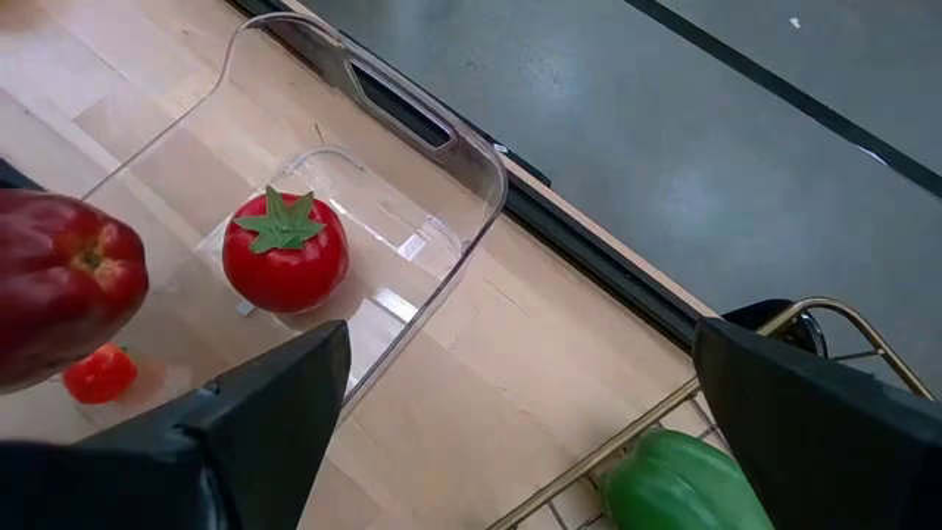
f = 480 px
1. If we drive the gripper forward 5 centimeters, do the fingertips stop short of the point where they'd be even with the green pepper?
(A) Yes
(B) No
(A)
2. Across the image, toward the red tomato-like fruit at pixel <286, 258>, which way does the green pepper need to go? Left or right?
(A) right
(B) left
(B)
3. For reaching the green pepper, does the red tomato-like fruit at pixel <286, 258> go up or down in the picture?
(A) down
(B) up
(A)
